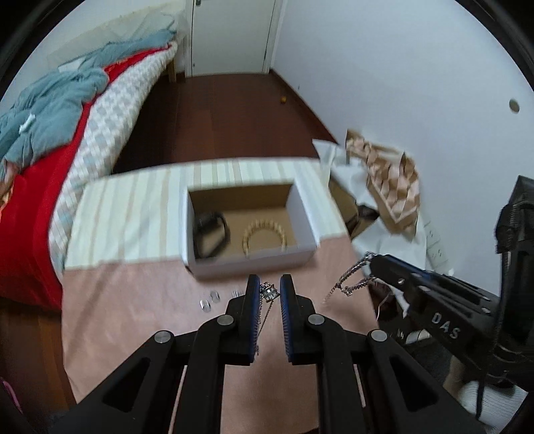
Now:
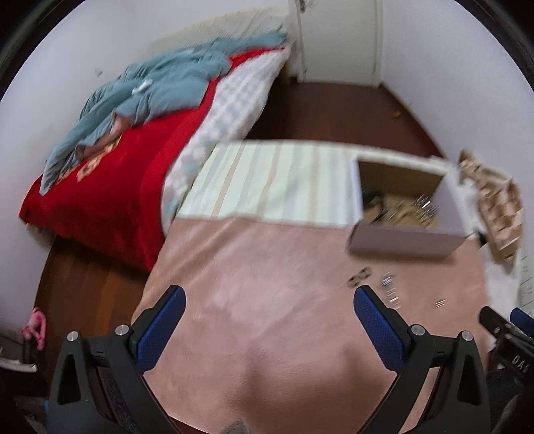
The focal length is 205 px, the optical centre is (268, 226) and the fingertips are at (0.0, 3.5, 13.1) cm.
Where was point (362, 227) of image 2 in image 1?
[190, 266]
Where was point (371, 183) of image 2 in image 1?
[211, 206]
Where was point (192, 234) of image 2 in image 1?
[79, 285]
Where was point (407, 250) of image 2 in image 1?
[253, 270]
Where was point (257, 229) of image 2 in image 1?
[122, 272]
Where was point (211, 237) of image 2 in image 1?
[91, 286]
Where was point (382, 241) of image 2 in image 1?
[220, 270]
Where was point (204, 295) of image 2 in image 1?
[100, 338]
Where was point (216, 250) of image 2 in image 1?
[97, 298]
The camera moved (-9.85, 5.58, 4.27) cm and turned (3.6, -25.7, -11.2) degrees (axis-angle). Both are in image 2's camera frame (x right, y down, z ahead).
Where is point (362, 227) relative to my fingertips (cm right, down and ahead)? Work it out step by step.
Match in image 1: (190, 266)
Lens distortion: too large to triangulate
Depth ~ 21.4 cm
Right of the camera ~ 10.6 cm
Down from the camera ~ 0.1 cm
Offset = (right, down, depth) - fingertips = (10.6, 0.1, 21.4) - (0.0, 3.5, 13.1) = (10.6, -3.4, 8.3) cm
Would the fingertips close on that exact spot? no
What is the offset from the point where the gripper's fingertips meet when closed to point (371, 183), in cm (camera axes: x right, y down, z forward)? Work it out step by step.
Match in image 1: (211, 206)
Lens distortion: too large to triangulate
Depth ~ 30.1 cm
Right of the camera ~ 16.9 cm
Down from the camera ~ -7.1 cm
Offset = (right, down, depth) - fingertips = (16.9, -7.1, 30.1) - (0.0, 3.5, 13.1) = (16.9, -10.6, 17.0) cm
Would the fingertips close on that exact spot? no
